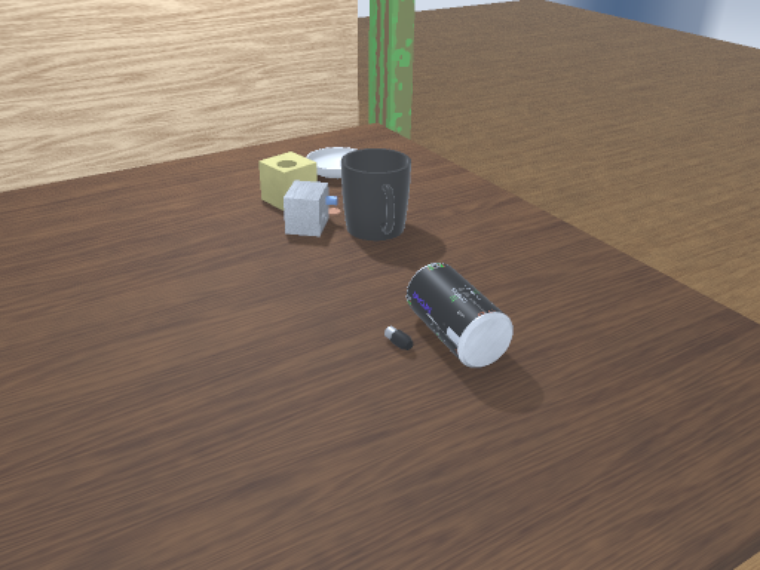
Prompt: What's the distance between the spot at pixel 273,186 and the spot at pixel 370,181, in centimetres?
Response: 19 cm

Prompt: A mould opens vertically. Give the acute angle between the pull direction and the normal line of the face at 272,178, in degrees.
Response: 90 degrees

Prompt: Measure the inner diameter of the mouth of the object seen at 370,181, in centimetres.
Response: 9 cm

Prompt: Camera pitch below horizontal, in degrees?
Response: 31 degrees

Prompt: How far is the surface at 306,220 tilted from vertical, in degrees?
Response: 0 degrees

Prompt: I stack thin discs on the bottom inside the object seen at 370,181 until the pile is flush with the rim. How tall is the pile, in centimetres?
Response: 10 cm

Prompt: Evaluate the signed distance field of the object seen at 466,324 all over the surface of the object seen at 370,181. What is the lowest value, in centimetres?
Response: 15 cm

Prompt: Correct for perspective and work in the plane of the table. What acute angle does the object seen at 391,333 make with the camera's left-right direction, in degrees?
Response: 50 degrees

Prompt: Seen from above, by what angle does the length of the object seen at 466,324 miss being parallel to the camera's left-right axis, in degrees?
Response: 65 degrees

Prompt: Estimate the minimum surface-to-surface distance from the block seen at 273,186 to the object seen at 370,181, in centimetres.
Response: 8 cm

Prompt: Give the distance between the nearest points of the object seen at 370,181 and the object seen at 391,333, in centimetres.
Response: 20 cm

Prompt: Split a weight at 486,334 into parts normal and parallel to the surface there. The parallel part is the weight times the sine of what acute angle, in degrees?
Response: 90 degrees

